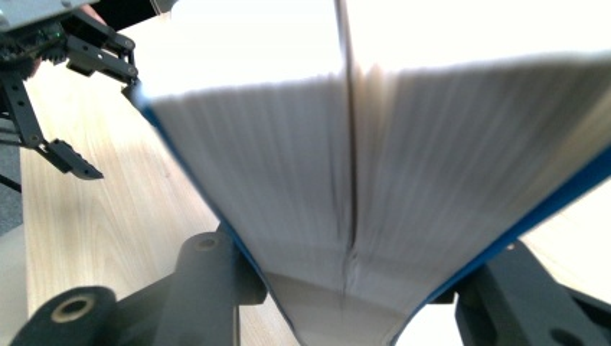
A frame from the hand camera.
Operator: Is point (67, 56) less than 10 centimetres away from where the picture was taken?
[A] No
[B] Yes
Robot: [A]
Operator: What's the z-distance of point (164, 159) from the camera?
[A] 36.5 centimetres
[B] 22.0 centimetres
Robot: [A]
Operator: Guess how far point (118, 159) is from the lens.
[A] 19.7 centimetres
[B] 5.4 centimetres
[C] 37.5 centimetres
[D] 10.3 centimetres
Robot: [C]
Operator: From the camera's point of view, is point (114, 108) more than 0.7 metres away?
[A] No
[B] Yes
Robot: [A]
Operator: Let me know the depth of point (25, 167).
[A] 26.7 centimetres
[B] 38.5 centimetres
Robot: [B]
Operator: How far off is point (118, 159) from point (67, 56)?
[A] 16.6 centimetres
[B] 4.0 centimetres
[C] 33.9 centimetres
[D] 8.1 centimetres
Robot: [A]
